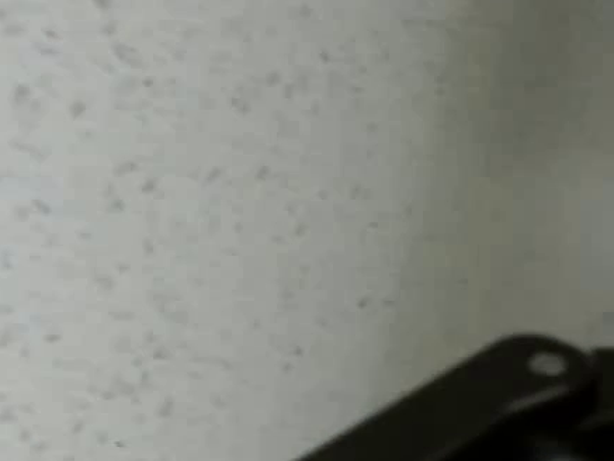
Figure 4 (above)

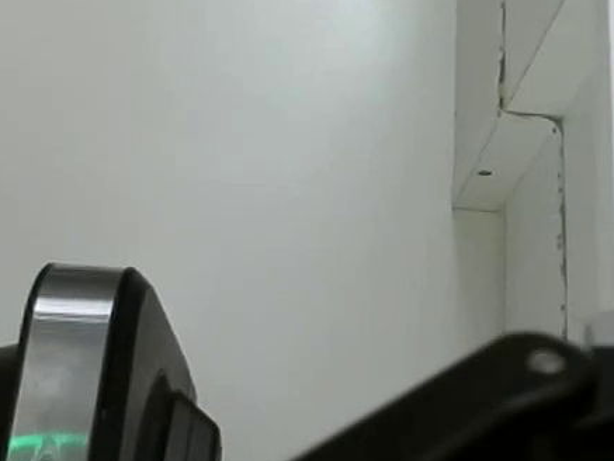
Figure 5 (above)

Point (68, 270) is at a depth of 40.3 cm.
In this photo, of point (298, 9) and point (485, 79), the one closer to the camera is point (485, 79).
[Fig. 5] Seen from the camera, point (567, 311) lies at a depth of 48.2 cm.
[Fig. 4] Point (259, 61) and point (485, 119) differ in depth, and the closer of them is point (259, 61).
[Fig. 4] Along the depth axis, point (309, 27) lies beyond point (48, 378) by 4.7 cm.
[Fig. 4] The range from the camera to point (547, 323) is 49.3 cm.
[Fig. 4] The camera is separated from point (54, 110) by 18.5 cm.
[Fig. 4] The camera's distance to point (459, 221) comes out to 36.2 cm.
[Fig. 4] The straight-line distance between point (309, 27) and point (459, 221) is 13.4 cm.
